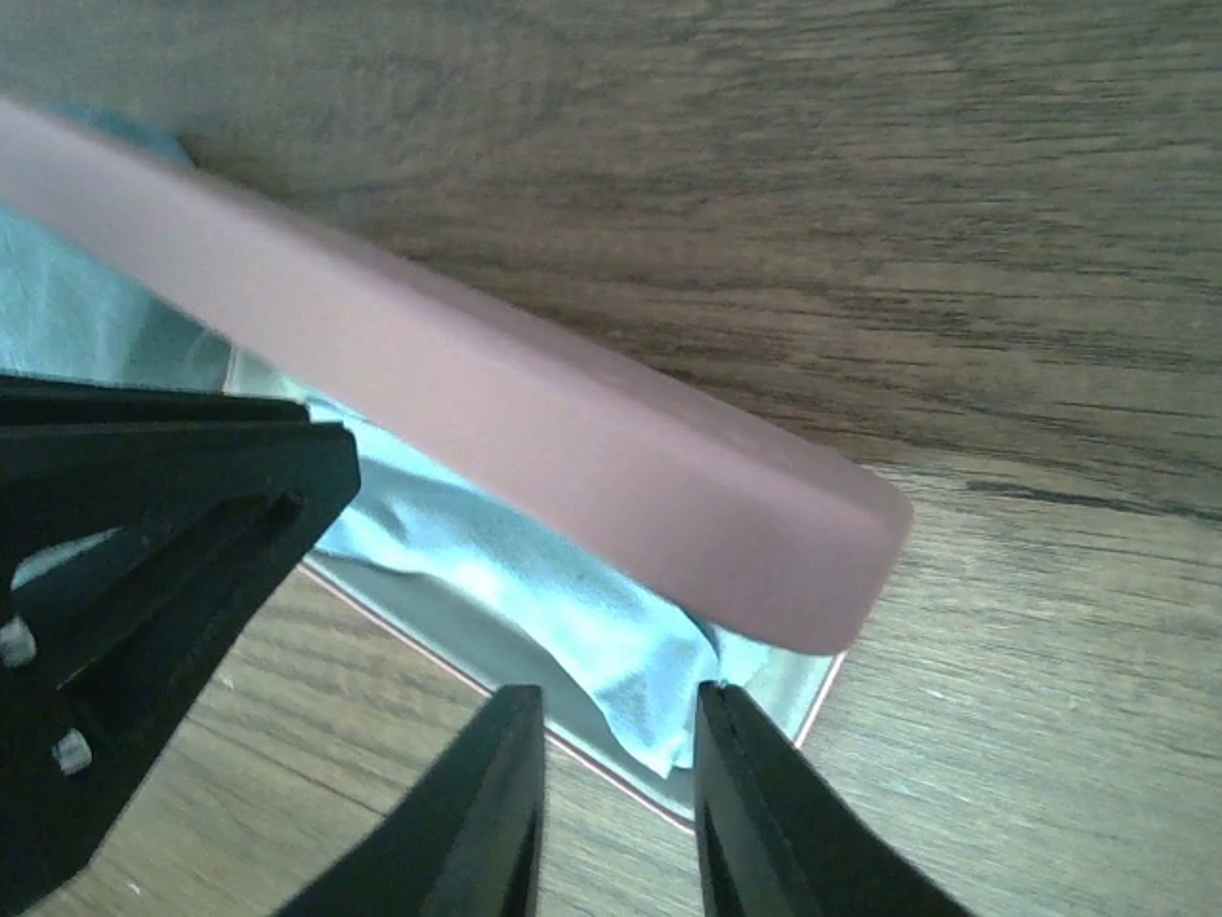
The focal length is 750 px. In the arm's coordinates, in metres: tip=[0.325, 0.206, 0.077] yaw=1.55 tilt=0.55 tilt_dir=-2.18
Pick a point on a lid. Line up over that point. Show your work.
Lid: pixel (736, 516)
Spot straight below the gripper: (764, 588)
Error right in the picture ≈ 0.020 m (as if seen from straight overhead; perspective puts the point's pixel left of the landing spot)
Error up in the picture ≈ 0.032 m
Picture right, in the arm's axes = (cos(yaw), sin(yaw)) = (cos(1.55), sin(1.55)) = (0.021, 1.000)
Picture up, in the arm's axes = (-sin(yaw), cos(yaw)) = (-1.000, 0.021)
Move = error right × picture right + error up × picture up = 0.020 × (0.021, 1.000) + 0.032 × (-1.000, 0.021) = (-0.032, 0.021) m
Goal = tip + move = (0.325, 0.206) + (-0.032, 0.021) = (0.293, 0.227) m
Length of the move = √((-0.032)² + 0.021²) = 0.038 m
Already lined up (within 0.02 m)? 0.038 ≥ 0.02, so no
